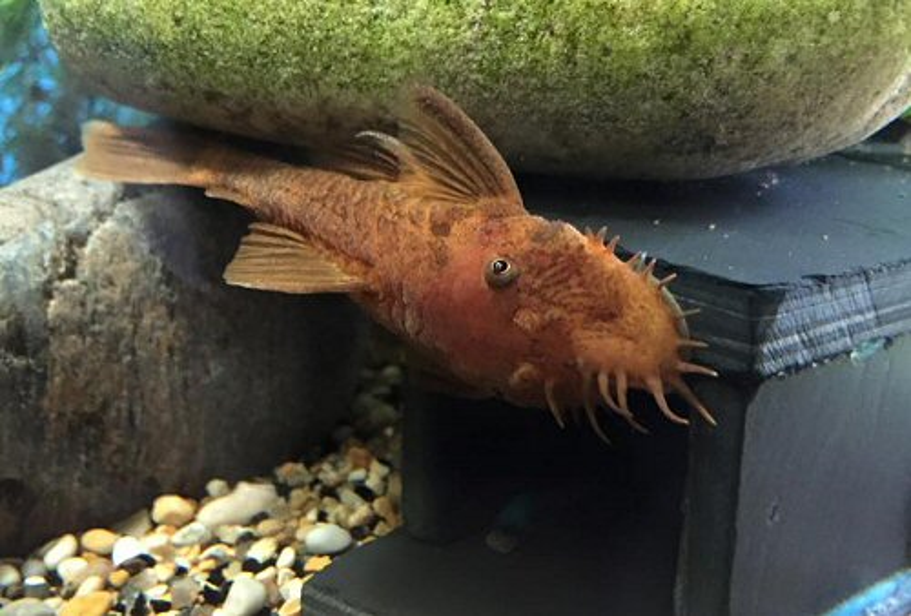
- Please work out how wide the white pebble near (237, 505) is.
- About 0.7 cm across.
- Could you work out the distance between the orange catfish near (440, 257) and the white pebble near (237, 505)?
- Roughly 11.0 cm in a straight line.
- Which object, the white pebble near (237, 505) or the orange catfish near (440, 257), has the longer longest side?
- The bigger one is the orange catfish.
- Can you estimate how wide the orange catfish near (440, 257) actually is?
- Probably around 3.2 cm.
